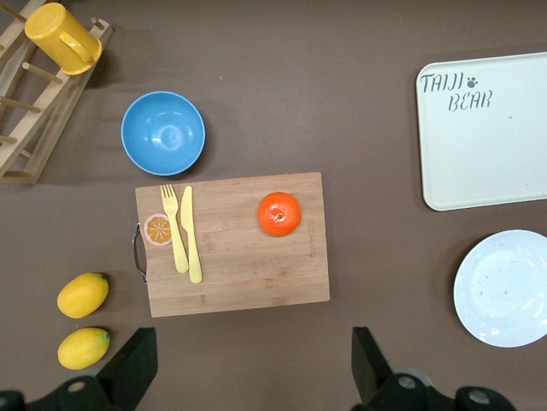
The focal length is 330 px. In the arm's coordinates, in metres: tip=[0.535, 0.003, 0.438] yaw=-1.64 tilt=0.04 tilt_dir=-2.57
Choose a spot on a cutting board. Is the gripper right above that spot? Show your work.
Cutting board: pixel (253, 269)
Going straight down, the gripper lands at: (264, 218)
Offset right in the picture ≈ -0.022 m
Offset up in the picture ≈ -0.100 m
Picture right, in the arm's axes = (cos(yaw), sin(yaw)) = (cos(-1.64), sin(-1.64)) = (-0.069, -0.998)
Picture up, in the arm's axes = (-sin(yaw), cos(yaw)) = (0.998, -0.069)
Move = offset right × picture right + offset up × picture up = -0.022 × (-0.069, -0.998) + (-0.100) × (0.998, -0.069) = (-0.098, 0.029) m
Target = tip + move = (0.535, 0.003) + (-0.098, 0.029) = (0.437, 0.032) m
Distance to move = √((-0.098)² + 0.029²) = 0.102 m
Lined up (within 0.02 m)? 0.102 ≥ 0.02, so no
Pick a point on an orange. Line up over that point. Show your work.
Orange: pixel (279, 214)
Going straight down, the gripper lands at: (264, 218)
Offset right in the picture ≈ 0.027 m
Offset up in the picture ≈ 0.007 m
Picture right, in the arm's axes = (cos(yaw), sin(yaw)) = (cos(-1.64), sin(-1.64)) = (-0.069, -0.998)
Picture up, in the arm's axes = (-sin(yaw), cos(yaw)) = (0.998, -0.069)
Move = offset right × picture right + offset up × picture up = 0.027 × (-0.069, -0.998) + 0.007 × (0.998, -0.069) = (0.005, -0.027) m
Target = tip + move = (0.535, 0.003) + (0.005, -0.027) = (0.540, -0.024) m
Distance to move = √(0.005² + (-0.027)²) = 0.027 m
Lined up to begin with (within 0.02 m)? 0.027 ≥ 0.02, so no
